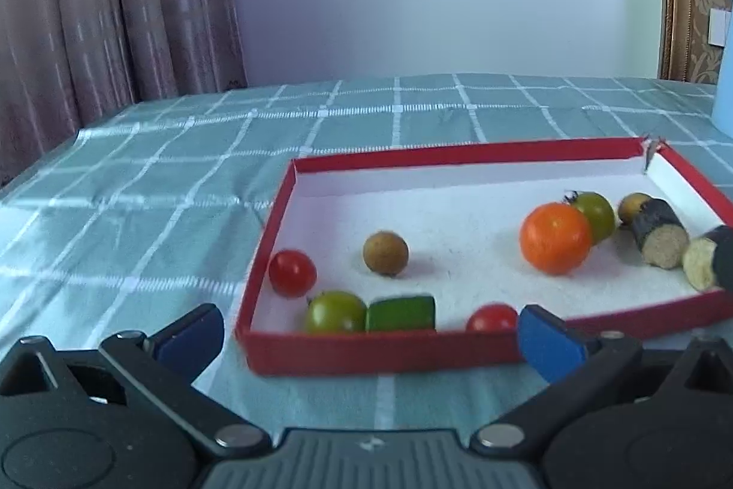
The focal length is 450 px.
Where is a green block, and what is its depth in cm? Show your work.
Pixel: (402, 313)
Edge pixels: (366, 315), (435, 312)
Size in the image = √((435 - 366)² + (315 - 312)²) = 69 px
Actual size ≈ 3.1 cm
Distance from the camera = focal length · actual size / size in the image = 450 · 3.1 / 69 = 20.2 cm
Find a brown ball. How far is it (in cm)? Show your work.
Pixel: (385, 253)
Edge pixels: (362, 253), (409, 253)
Size in the image = 409 - 362 = 47 px
Actual size ≈ 2.8 cm
Distance from the camera = focal length · actual size / size in the image = 450 · 2.8 / 47 = 26.8 cm
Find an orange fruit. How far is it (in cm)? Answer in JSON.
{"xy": [555, 238], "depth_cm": 24.8}
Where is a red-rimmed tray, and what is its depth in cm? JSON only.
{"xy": [324, 355], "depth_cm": 19.1}
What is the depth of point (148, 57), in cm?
96.4
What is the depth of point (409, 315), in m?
0.197
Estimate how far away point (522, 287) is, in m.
0.249
